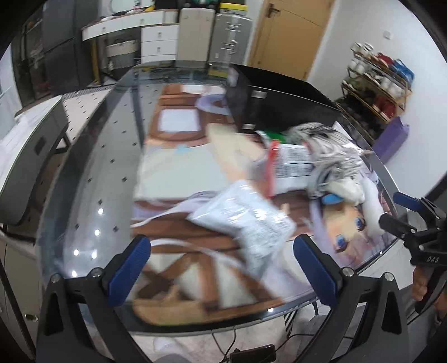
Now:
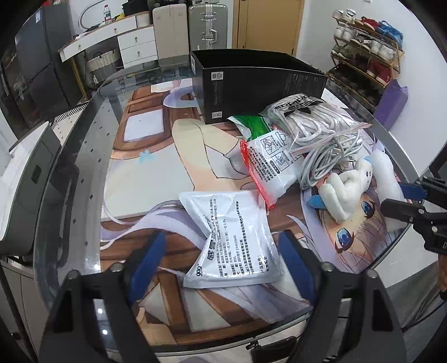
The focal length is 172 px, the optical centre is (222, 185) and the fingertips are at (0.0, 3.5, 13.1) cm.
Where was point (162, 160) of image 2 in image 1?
[198, 155]
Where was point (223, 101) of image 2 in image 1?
[256, 116]
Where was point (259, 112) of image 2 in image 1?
[281, 131]
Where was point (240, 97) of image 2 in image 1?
[271, 116]
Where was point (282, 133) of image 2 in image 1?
[305, 150]
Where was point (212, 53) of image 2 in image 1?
[253, 72]
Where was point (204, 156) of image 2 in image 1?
[237, 160]
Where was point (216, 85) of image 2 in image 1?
[254, 101]
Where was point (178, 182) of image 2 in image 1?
[214, 177]
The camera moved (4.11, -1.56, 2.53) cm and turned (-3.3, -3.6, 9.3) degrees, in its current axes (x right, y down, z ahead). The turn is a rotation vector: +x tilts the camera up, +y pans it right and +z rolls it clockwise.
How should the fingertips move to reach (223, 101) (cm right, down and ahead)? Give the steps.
Same point in image 1: (256, 116)
Lens distortion: too large to triangulate
Depth ~ 17.8 cm
Right of the camera ~ 0.1 cm
Down from the camera ~ -9.5 cm
Offset = (right, down, depth) - fingertips = (0.1, -9.5, 17.8) - (0.0, 3.5, 13.1) = (0.1, -13.0, 4.7) cm
Between the fingers? no
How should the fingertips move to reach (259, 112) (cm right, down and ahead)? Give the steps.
Same point in image 1: (281, 131)
Lens distortion: too large to triangulate
Depth ~ 20.2 cm
Right of the camera ~ 4.7 cm
Down from the camera ~ -9.4 cm
Offset = (right, down, depth) - fingertips = (4.7, -9.4, 20.2) - (0.0, 3.5, 13.1) = (4.7, -12.9, 7.1) cm
Between the fingers? no
